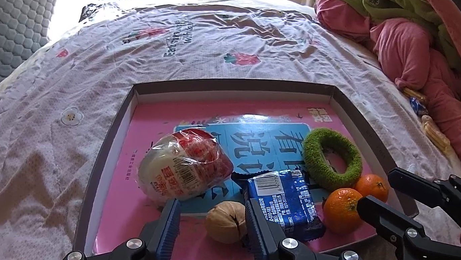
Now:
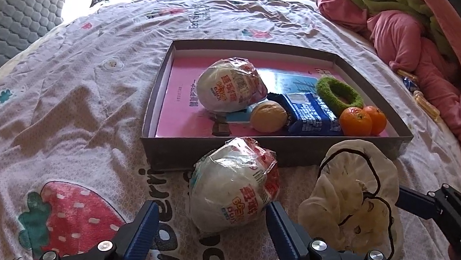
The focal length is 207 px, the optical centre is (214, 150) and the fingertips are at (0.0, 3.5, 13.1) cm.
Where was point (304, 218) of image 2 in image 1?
out of view
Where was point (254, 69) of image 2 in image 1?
[209, 148]
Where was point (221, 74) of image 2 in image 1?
[162, 165]
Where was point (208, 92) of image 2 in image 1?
[149, 186]
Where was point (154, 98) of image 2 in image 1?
[94, 186]
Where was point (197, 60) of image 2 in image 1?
[163, 108]
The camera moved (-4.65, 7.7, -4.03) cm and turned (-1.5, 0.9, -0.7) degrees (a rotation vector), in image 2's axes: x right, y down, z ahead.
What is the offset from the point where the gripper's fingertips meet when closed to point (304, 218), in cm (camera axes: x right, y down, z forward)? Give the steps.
In image 1: out of view, so can't triangulate
Depth ~ 11.7 cm
Right of the camera ~ 5.7 cm
Down from the camera ~ 4.3 cm
From the fingertips = (right, down, depth) - fingertips = (5.7, 4.3, 11.7) - (0.0, 3.5, 13.1) = (5.7, 0.8, -1.4) cm
Between the fingers? no
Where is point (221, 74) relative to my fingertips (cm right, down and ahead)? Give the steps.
In image 1: (162, 165)
Lens distortion: small
Without the rotation = (162, 165) rotated by (1.5, -0.9, 0.7) degrees = (158, 159)
Shift in y = 159 - 74 = 85 px
Pixels from centre = 159 - 150 = 9 px
Depth = (focal length * move down - pixels from centre * move ahead) / shift = (207 * 7.7 - 9 * (-4.03)) / 85 = (1593.9 - (-36.27)) / 85 = 1630.17 / 85 = 19.2 cm
Right of the camera ~ 0.7 cm
Down from the camera ~ -7.3 cm
From the fingertips = (right, down, depth) - fingertips = (0.7, -7.3, 19.2) - (0.0, 3.5, 13.1) = (0.7, -10.8, 6.1) cm
Between the fingers? no
